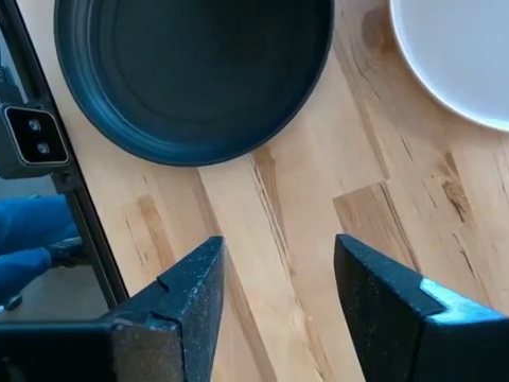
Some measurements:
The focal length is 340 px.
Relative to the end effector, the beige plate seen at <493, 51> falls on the right.
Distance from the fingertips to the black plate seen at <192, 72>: 19.0 cm.
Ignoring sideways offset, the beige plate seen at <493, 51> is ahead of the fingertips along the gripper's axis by 15.1 cm.
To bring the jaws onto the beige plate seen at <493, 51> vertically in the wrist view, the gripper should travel 6.3 cm up.
